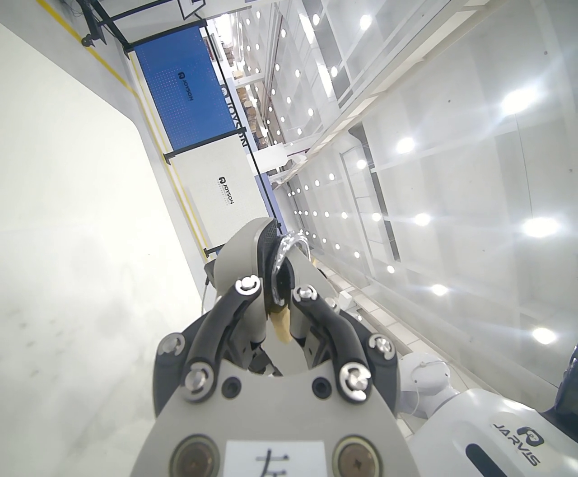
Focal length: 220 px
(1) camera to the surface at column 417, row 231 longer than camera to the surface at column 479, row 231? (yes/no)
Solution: Yes
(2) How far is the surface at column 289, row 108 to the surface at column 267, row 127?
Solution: The estimated distance from the surface at column 267, row 127 to the surface at column 289, row 108 is 0.95 metres.
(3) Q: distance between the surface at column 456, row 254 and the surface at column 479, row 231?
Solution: Measured point to point, the surface at column 456, row 254 and the surface at column 479, row 231 are 0.61 metres apart.
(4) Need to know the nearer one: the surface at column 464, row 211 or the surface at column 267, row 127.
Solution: The surface at column 464, row 211 and the surface at column 267, row 127 differ in depth, and the closer of them is the surface at column 464, row 211.
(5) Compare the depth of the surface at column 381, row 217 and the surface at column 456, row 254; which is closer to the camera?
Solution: Between the surface at column 381, row 217 and the surface at column 456, row 254, the one that comes first in depth is the surface at column 456, row 254.
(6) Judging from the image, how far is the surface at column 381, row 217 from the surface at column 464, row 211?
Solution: The surface at column 464, row 211 lies at a distance from the surface at column 381, row 217 of about 1.84 metres.
